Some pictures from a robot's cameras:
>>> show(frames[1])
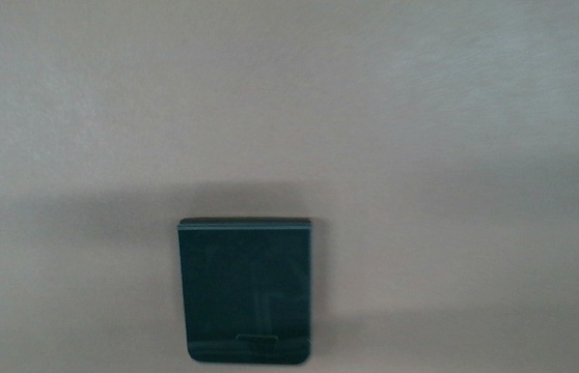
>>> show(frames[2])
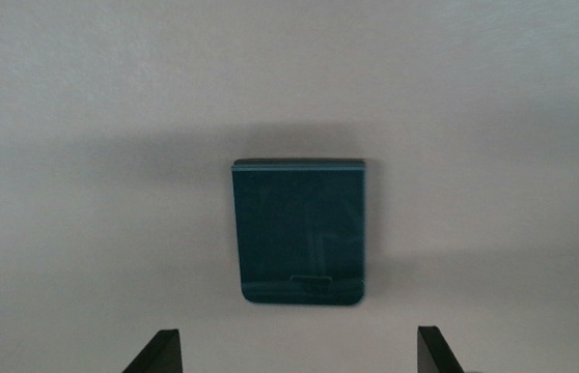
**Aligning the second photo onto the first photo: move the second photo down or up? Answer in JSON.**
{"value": "down"}

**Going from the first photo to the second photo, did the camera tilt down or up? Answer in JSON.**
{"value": "down"}

